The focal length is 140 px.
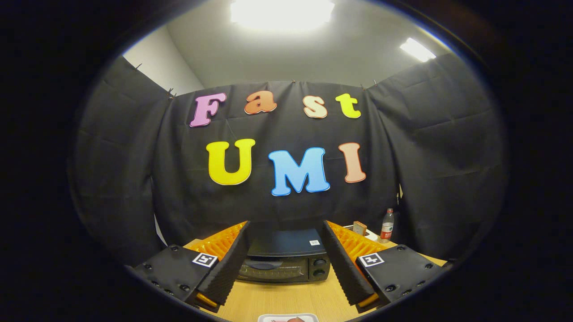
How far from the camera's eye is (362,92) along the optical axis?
103.6 cm

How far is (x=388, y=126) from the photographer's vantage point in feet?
2.758

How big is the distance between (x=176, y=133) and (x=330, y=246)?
1.138 m

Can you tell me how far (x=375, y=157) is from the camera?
889mm

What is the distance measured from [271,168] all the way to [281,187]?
0.441 feet

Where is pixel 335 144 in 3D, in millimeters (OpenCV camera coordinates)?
(292, -144, 902)

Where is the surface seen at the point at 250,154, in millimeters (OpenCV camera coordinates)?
(-239, -63, 826)

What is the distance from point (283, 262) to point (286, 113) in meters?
0.919

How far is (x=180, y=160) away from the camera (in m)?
0.754

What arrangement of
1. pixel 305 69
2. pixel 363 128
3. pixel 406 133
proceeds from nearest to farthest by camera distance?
pixel 406 133, pixel 363 128, pixel 305 69

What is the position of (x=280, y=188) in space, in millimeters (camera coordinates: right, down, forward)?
(-55, 160, 808)

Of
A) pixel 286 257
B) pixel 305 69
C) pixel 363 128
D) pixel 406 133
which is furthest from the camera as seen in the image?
pixel 305 69

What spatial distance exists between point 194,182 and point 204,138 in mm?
333

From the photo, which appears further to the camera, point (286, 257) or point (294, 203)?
point (294, 203)

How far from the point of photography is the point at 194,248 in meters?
0.069

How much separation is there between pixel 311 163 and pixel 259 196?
373 mm

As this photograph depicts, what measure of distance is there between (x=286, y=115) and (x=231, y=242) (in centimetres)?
92.5

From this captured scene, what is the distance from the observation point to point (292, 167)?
83.7 centimetres

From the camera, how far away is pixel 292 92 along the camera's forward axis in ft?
3.124

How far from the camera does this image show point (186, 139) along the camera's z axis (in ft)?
2.568

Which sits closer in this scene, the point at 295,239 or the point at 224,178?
the point at 295,239

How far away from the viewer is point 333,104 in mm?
972

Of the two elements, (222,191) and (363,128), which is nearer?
(222,191)
